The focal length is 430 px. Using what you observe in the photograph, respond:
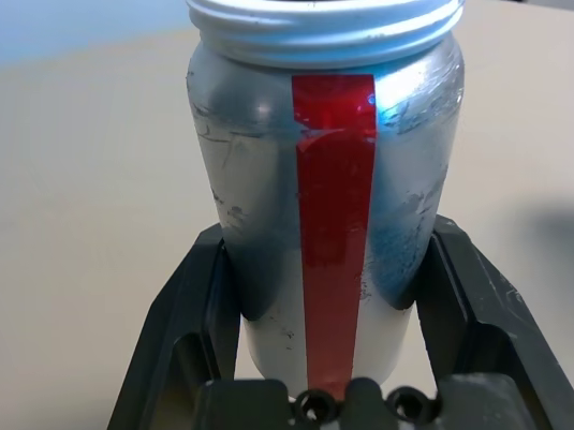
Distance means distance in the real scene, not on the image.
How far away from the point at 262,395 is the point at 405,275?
45 millimetres

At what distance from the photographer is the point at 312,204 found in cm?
7.3

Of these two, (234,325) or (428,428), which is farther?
(234,325)

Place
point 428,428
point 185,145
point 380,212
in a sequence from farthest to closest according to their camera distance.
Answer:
point 185,145 → point 380,212 → point 428,428

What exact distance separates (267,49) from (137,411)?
0.192 feet

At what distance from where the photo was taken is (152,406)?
6.7 cm

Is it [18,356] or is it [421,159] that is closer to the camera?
[421,159]

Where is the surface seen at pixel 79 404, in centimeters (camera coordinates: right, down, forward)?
(-9.5, 8.7, 19.6)

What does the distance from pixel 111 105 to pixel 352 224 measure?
500mm

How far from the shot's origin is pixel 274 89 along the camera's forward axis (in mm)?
64

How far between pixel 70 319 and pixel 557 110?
47.2 cm

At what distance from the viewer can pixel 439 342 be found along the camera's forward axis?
90 millimetres

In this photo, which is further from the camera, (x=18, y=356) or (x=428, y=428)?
(x=18, y=356)

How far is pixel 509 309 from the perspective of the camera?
7.8 centimetres

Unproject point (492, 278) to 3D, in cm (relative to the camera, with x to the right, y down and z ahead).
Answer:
(4.2, 1.3, 8.5)

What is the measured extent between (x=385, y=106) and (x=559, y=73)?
58.0 centimetres

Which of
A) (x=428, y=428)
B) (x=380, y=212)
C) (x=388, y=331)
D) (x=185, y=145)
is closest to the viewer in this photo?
(x=428, y=428)

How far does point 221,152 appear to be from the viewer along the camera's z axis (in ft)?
0.246

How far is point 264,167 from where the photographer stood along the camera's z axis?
0.231 feet

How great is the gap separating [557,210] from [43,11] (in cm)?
72.1

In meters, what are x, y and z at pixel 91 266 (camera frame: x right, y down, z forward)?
(-0.126, 0.033, 0.274)

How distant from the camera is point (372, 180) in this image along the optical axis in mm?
70

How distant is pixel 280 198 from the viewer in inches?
2.90
